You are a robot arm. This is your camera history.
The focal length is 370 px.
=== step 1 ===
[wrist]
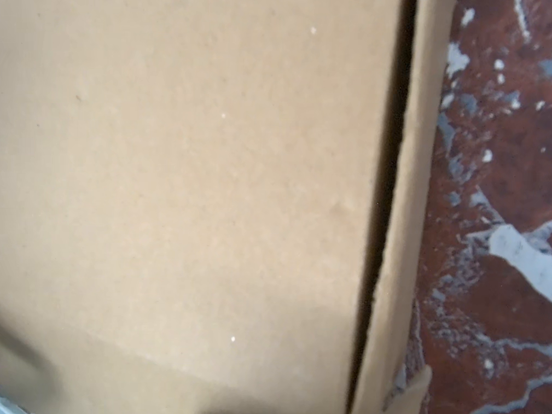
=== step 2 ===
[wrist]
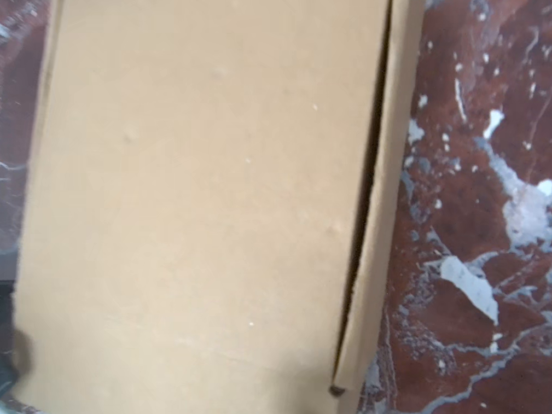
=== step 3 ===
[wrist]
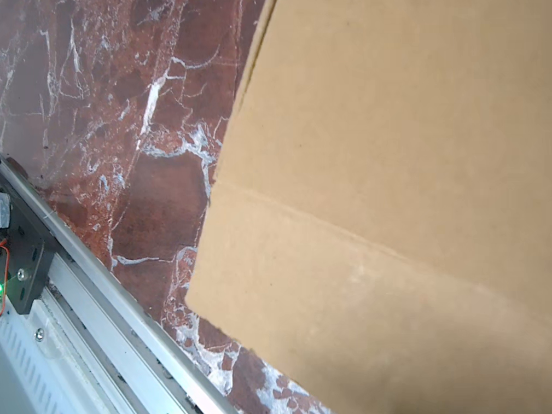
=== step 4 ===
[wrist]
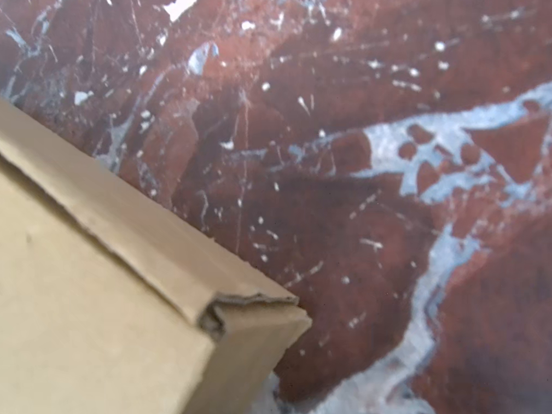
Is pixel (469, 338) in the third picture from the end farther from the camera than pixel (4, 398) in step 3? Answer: nope
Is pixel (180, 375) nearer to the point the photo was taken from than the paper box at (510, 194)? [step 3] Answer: nope
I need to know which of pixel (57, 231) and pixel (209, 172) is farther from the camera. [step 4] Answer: pixel (209, 172)
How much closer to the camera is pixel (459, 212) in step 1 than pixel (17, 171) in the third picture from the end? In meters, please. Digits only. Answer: 0.144
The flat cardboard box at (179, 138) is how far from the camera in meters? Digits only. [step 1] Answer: 0.097
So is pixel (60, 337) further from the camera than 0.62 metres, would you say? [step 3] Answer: nope
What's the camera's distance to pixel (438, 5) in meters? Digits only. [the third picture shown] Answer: 0.104
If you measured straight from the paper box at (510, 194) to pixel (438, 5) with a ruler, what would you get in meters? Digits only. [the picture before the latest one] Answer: 0.052
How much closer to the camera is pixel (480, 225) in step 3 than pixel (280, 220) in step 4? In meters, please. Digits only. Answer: 0.022
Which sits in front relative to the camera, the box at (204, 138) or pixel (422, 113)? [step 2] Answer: box at (204, 138)
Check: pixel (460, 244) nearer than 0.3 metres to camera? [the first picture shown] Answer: yep
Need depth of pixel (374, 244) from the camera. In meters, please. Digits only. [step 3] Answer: 0.104
